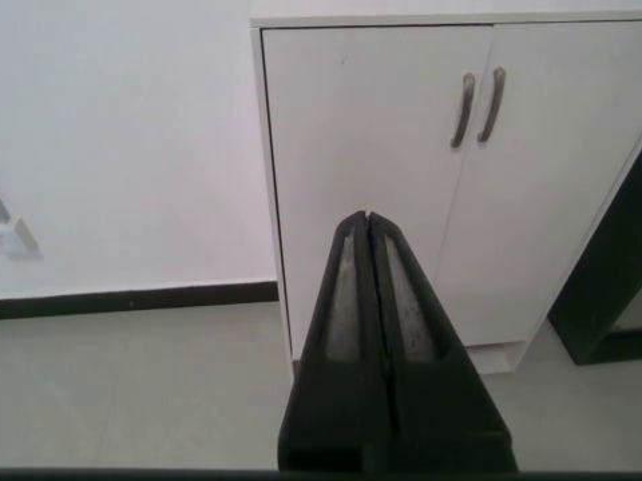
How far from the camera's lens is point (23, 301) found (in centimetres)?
119.3

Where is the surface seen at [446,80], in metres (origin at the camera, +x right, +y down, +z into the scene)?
(0.158, -0.202, 0.552)

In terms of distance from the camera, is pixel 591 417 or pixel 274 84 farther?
pixel 591 417

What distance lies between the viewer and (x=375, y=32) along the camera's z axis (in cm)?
50.3

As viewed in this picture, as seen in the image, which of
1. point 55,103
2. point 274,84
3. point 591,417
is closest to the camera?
point 274,84

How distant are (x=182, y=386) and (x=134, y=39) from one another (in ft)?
2.595

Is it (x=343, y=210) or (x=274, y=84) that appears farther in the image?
(x=343, y=210)

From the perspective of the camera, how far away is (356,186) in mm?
651

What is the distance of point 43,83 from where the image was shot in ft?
2.719

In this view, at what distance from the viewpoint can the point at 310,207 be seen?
670 millimetres

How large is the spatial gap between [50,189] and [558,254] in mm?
1067

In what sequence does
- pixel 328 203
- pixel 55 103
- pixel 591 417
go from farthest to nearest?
pixel 591 417 > pixel 55 103 > pixel 328 203

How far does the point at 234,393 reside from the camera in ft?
3.580

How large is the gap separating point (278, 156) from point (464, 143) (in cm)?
26.3

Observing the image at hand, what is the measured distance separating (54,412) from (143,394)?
209 mm

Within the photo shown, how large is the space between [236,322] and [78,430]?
442 mm

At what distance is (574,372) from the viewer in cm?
112.4

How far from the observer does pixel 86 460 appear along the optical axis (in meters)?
0.923

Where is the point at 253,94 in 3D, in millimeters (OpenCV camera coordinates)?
(-129, -281, 850)

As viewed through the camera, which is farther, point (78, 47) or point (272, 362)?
point (272, 362)

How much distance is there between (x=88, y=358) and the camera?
1.155m

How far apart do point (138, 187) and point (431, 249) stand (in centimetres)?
65.7

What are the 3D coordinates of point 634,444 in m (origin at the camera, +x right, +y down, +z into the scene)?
(0.737, 0.479, 0.999)
